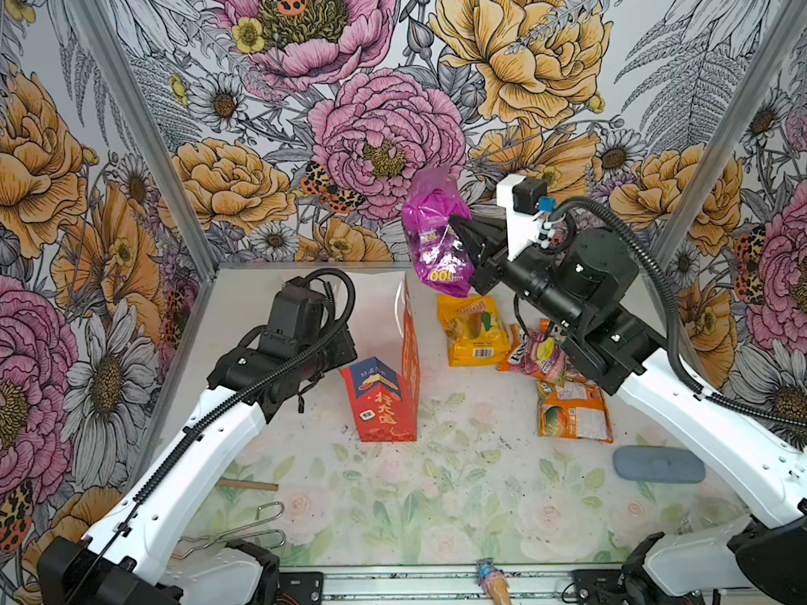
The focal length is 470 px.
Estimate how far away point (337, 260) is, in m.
1.268
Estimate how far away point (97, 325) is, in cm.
83.8
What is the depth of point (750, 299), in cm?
94.7
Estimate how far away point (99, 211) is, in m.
0.848
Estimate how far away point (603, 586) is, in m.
0.762
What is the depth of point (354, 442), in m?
0.926
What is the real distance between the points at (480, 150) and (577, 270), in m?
0.626
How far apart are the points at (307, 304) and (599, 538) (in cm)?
65.2
